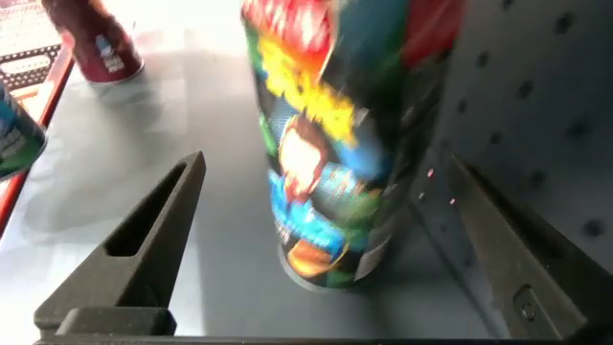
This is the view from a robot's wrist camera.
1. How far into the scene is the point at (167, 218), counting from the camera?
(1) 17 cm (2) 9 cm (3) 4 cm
2
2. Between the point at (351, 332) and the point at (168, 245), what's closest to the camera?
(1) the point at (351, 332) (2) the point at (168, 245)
2
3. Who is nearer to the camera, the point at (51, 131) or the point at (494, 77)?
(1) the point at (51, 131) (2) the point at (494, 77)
2
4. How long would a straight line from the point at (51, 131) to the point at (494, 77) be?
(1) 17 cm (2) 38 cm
2
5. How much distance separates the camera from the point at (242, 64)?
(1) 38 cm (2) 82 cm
1
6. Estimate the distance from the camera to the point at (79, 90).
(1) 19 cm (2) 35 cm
2
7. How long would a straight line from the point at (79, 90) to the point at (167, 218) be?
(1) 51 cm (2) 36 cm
2
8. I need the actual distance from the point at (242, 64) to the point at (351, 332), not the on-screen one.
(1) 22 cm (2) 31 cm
2
